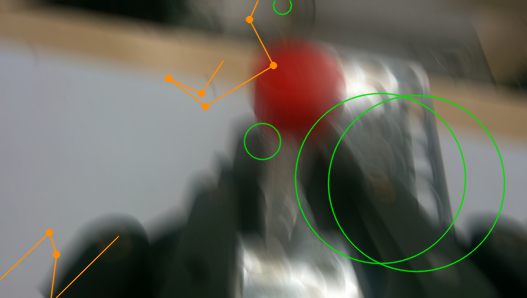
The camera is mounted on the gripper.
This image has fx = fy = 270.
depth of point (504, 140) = 287 mm
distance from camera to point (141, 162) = 221 mm
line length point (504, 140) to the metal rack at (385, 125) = 222 mm
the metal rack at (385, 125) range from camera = 164 mm
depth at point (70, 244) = 181 mm
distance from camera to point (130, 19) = 1274 mm
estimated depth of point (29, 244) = 180 mm
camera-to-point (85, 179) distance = 209 mm
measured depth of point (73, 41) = 332 mm
